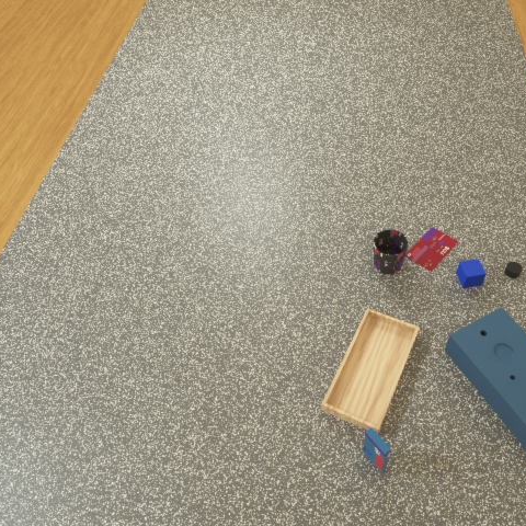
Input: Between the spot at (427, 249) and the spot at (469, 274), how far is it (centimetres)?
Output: 9.8
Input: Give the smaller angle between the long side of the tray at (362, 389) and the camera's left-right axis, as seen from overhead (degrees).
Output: 61
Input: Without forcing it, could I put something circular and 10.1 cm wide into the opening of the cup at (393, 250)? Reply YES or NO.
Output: NO
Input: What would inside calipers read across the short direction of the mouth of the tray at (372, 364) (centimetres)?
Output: 7.4
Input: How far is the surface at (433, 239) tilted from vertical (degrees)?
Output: 90
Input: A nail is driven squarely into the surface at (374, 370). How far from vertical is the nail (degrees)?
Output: 0
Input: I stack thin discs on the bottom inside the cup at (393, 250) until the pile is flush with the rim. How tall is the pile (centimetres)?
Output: 4.7
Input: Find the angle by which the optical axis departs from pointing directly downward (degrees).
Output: 39
